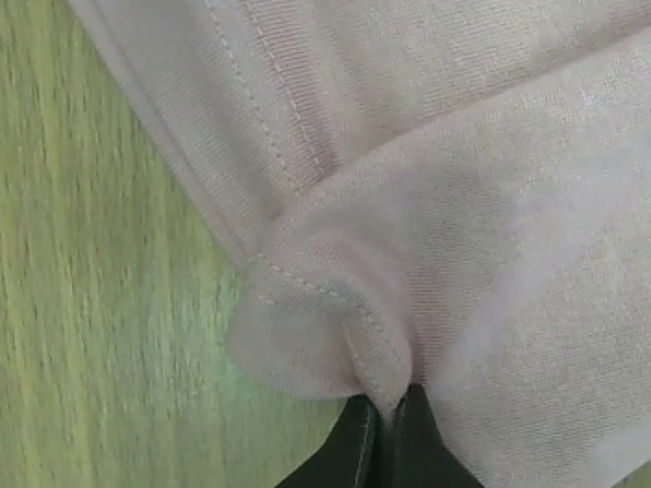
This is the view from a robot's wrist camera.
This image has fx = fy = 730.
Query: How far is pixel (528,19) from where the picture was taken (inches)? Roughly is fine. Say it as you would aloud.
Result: Five inches.
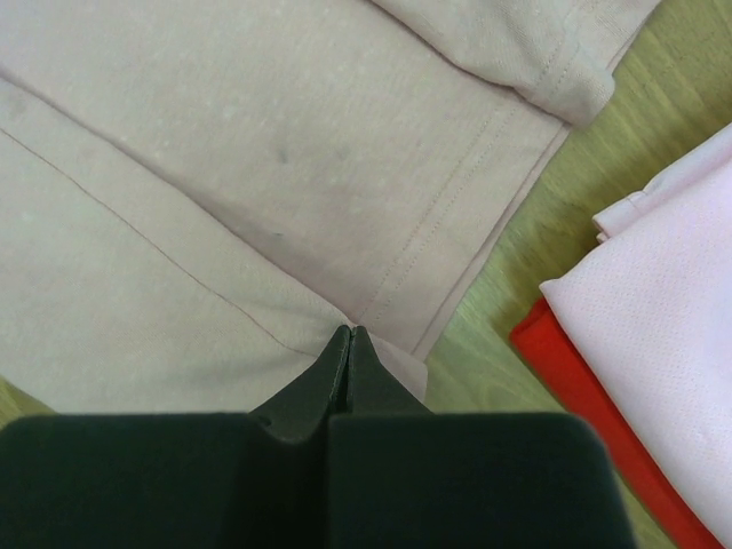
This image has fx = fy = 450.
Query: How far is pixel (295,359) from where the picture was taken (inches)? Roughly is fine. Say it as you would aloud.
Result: Seven inches.
